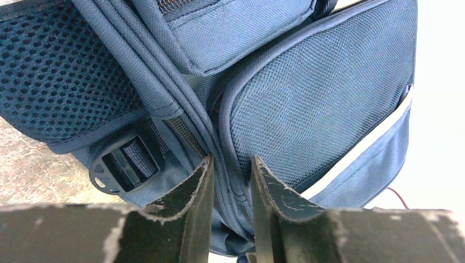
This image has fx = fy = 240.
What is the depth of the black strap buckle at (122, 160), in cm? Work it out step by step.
Actual size ≈ 3.4 cm
Edges: (110, 143), (142, 187)
Size in pixels = sqrt((142 - 110)^2 + (187 - 143)^2) = 54 px
Distance = focal length * actual size / size in pixels = 240 * 3.4 / 54 = 15.1 cm
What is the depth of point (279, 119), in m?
0.15
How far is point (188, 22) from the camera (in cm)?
11.0
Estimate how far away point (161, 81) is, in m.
0.11
